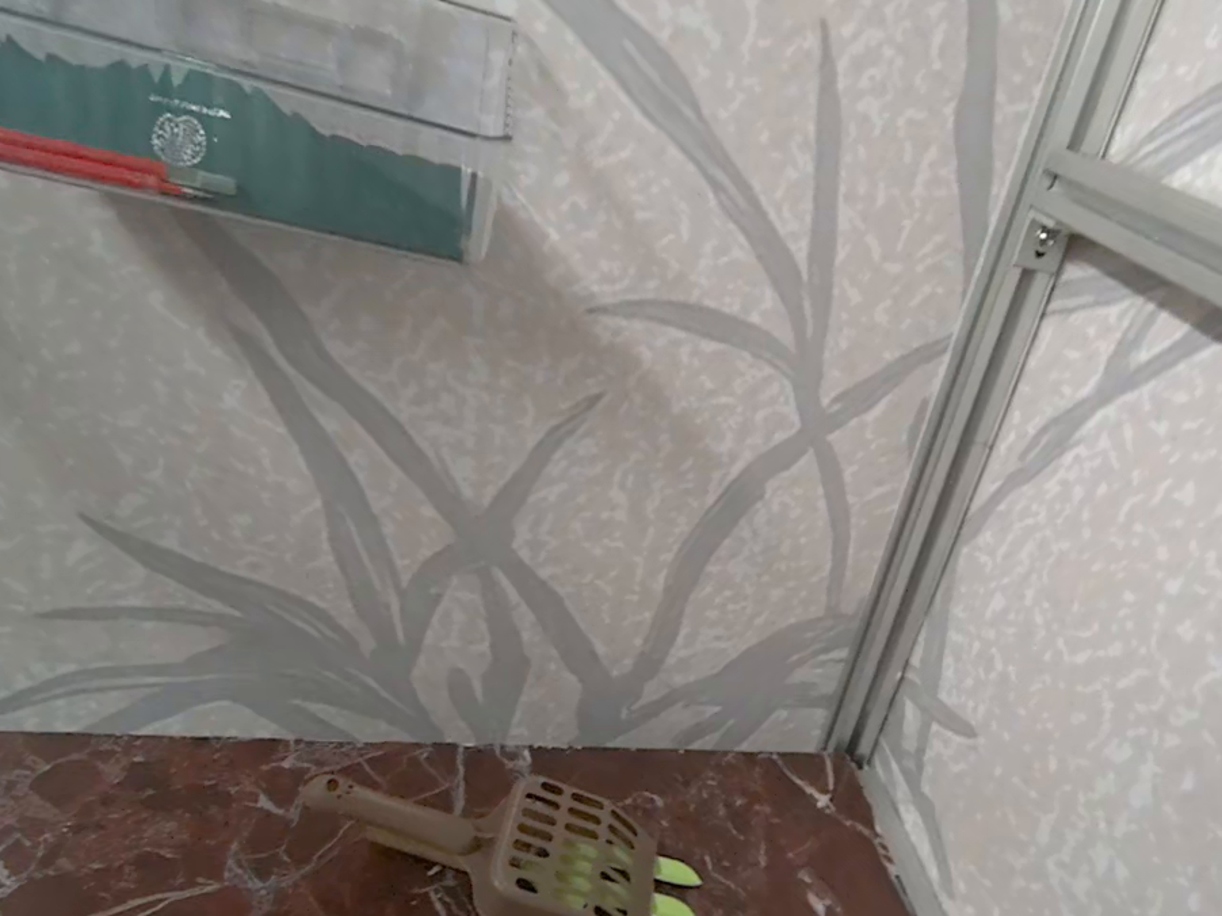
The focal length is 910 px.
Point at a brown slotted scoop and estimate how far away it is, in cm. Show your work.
Pixel: (564, 863)
Endpoints: (317, 782), (691, 912)
Size in pixels = √((691 - 317)² + (912 - 782)²) = 396 px
Real size ≈ 21.7 cm
Depth = focal length × real size / size in pixels = 910 × 21.7 / 396 = 49.9 cm
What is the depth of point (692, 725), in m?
0.695
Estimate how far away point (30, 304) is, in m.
0.465
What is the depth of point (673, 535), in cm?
60.9
